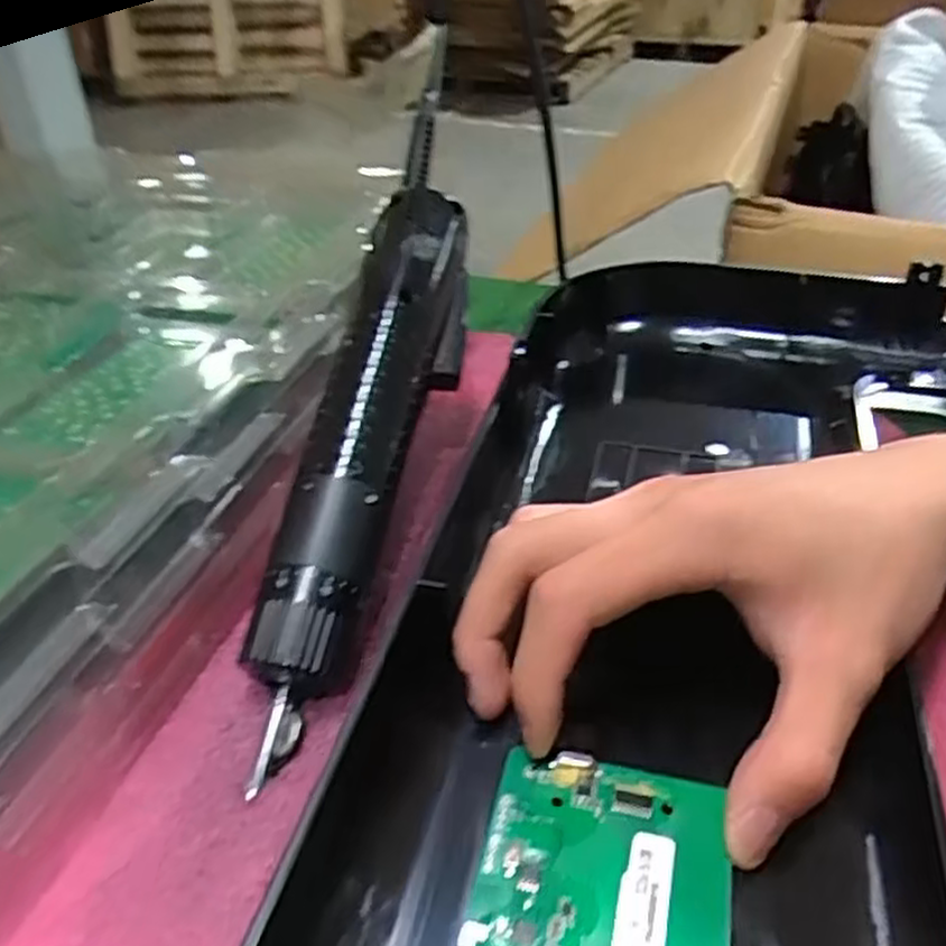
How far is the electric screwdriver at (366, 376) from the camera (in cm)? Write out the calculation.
Opposite edges: (443, 26), (246, 798)
Physical size across the view ≈ 28.3 cm
Apparent size = sqrt((443 - 246)^2 + (798 - 26)^2) = 797 px
Focal length ≈ 850 px
Distance = focal length * physical size / apparent size = 850 * 28.3 / 797 = 30.2 cm
